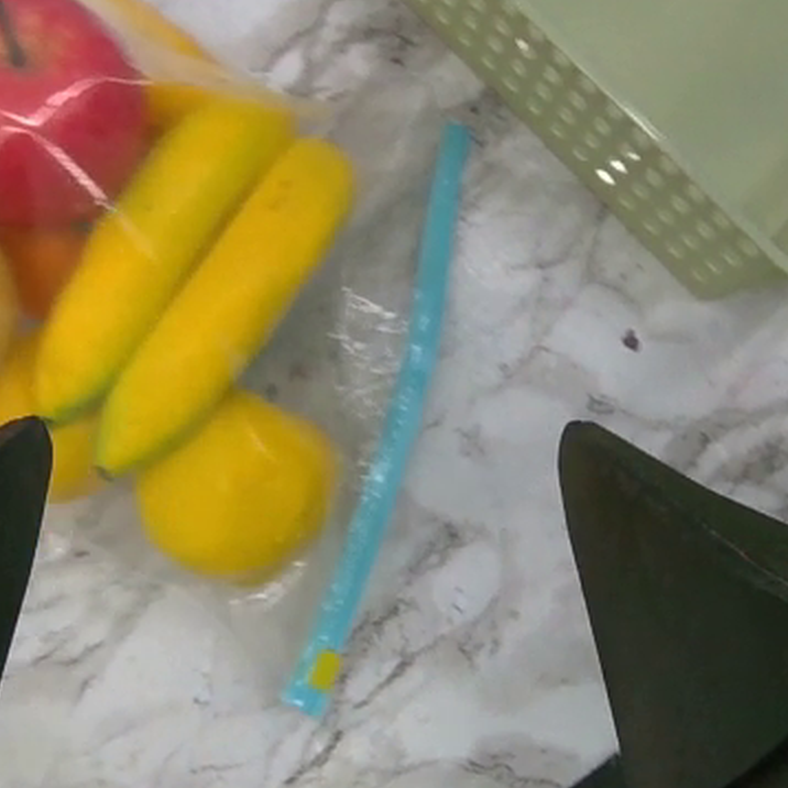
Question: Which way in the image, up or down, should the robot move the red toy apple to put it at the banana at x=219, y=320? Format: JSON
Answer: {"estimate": "down"}

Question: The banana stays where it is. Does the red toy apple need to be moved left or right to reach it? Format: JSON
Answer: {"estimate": "right"}

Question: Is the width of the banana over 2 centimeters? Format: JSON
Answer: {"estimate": true}

